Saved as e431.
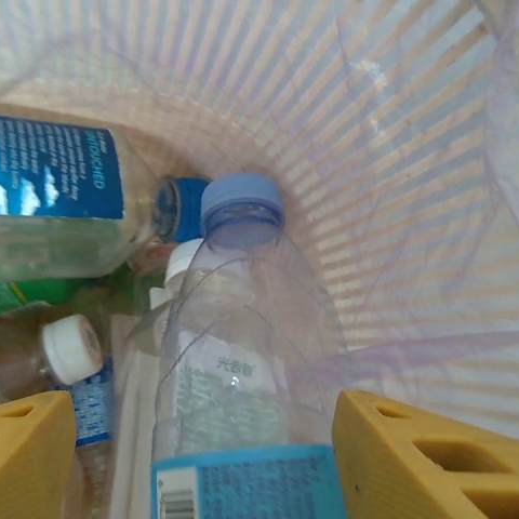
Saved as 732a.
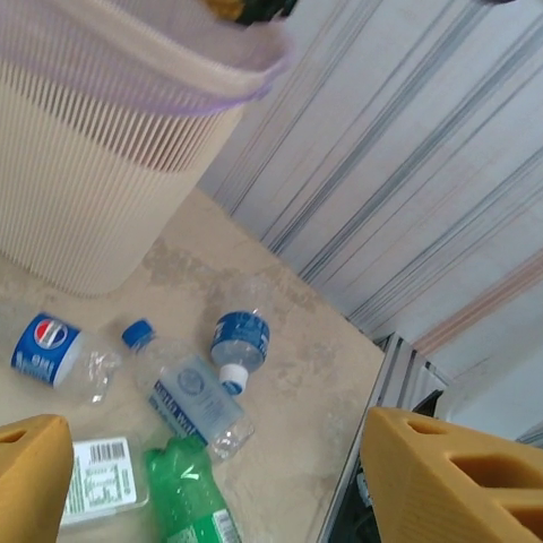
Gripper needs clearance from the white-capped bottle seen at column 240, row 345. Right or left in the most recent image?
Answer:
left
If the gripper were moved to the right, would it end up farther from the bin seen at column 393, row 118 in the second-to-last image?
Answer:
no
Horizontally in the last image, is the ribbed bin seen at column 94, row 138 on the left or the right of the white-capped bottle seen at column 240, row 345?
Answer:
left
